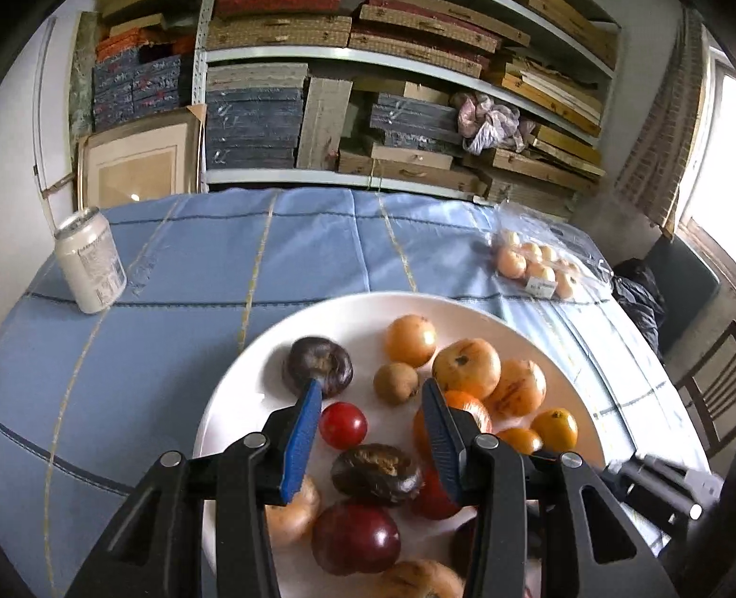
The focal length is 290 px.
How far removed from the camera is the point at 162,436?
14.1cm

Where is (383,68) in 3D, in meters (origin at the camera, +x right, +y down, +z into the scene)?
(0.060, -0.952, 0.929)

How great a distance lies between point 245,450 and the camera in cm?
7.2

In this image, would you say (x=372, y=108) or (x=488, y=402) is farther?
(x=372, y=108)

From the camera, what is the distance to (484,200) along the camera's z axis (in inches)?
47.84

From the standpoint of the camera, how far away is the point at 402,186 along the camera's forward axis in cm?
117.9

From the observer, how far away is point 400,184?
1.168 metres

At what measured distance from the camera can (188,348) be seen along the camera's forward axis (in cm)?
19.6

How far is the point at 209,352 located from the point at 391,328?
140 millimetres

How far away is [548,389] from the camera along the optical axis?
19.2cm

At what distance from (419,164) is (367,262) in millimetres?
1001

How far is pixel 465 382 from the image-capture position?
169 millimetres

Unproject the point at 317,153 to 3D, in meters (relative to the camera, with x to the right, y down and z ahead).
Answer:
(-0.208, -0.606, 1.096)

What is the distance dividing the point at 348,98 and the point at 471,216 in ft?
2.957

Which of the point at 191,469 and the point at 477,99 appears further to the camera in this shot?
the point at 477,99

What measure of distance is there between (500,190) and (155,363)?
1.363 m

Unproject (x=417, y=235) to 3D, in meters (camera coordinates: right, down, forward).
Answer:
(0.066, -0.085, 0.382)

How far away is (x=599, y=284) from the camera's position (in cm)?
31.0

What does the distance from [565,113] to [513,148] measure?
38.7 centimetres

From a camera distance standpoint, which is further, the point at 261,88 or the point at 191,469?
the point at 261,88

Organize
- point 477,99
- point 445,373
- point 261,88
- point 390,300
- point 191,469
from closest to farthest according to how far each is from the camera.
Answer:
point 191,469
point 445,373
point 390,300
point 261,88
point 477,99

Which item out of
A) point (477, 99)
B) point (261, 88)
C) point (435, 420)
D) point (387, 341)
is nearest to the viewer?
point (435, 420)

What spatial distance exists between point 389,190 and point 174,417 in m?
1.187
